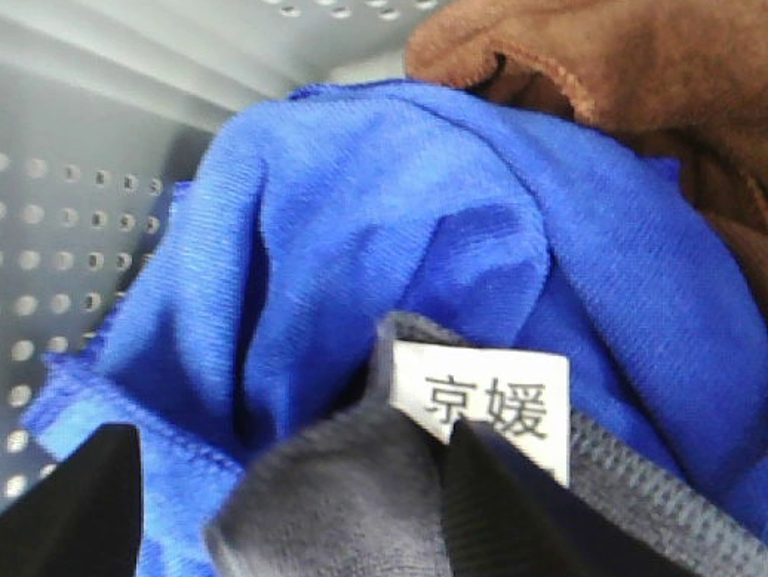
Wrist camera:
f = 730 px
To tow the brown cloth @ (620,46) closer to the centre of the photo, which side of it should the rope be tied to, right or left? left
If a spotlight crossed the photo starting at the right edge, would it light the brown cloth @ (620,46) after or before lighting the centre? before
